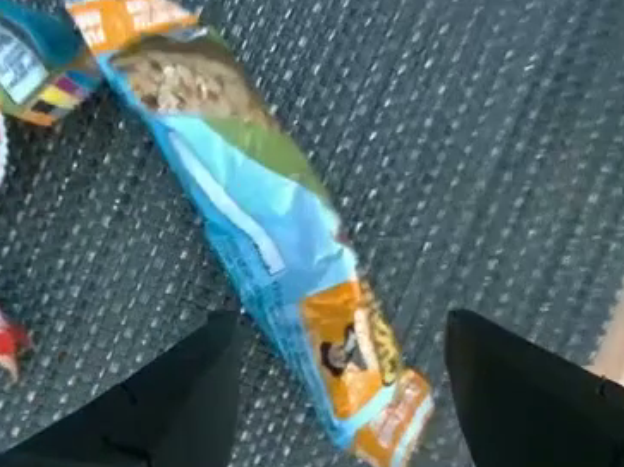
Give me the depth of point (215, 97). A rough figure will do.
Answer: 5 inches
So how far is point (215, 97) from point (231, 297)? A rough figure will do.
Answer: 2 inches
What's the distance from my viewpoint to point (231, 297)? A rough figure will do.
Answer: 6 inches
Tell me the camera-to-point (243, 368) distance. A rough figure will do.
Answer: 6 inches
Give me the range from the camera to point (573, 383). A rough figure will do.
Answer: 3 inches
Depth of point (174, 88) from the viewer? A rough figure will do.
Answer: 5 inches
